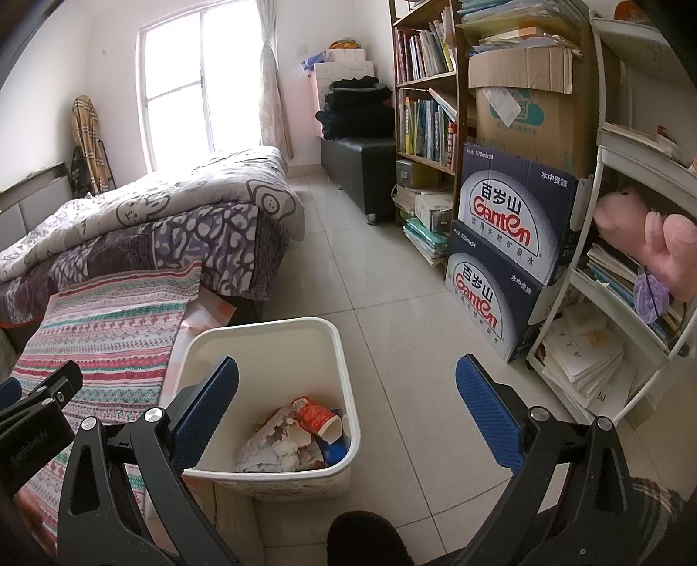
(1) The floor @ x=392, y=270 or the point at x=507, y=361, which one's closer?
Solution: Pretty sure it's the point at x=507, y=361.
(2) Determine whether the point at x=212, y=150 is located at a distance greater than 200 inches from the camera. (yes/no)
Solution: no
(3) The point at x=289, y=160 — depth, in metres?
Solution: That's 2.298 metres.
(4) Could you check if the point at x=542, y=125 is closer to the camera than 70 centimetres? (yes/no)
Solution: yes
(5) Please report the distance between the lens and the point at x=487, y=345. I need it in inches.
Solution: Roughly 25.2 inches.
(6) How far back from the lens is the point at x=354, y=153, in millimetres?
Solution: That's 1155 millimetres.
